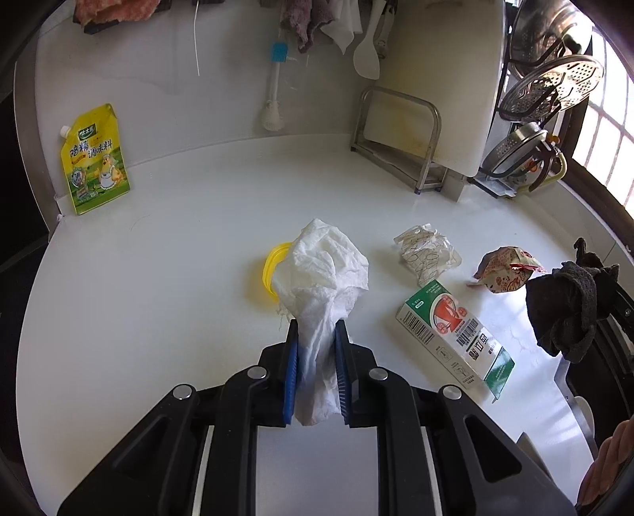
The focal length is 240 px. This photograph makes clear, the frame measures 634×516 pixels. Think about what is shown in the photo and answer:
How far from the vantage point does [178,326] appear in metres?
0.18

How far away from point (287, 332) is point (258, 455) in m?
0.10

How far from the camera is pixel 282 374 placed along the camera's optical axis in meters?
0.08

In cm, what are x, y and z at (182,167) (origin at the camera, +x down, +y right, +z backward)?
(-17.9, -24.8, -37.0)

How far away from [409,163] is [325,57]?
10.93 inches

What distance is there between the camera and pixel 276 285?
0.435 ft

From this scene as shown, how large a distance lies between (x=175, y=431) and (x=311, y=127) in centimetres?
53.5

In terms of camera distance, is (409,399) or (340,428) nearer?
(409,399)

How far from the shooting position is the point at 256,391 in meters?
0.07

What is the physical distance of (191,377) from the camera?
0.15 m

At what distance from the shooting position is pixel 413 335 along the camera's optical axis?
19.9cm

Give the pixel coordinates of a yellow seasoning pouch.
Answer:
(95, 159)

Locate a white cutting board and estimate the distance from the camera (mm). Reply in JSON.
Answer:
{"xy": [432, 87], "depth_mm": 302}

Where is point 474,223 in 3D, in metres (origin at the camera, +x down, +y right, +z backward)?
(-0.076, 0.284, -0.368)

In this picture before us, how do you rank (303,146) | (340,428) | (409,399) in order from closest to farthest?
(409,399), (340,428), (303,146)

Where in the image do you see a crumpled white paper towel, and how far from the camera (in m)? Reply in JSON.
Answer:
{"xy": [323, 274], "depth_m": 0.122}

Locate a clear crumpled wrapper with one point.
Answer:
(426, 254)

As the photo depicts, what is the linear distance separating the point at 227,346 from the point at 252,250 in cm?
11.3

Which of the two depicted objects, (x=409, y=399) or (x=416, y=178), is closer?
(x=409, y=399)

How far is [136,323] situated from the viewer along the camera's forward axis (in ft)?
0.57

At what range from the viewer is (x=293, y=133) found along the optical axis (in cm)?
45.2

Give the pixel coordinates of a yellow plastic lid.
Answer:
(270,274)

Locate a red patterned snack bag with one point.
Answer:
[505,272]
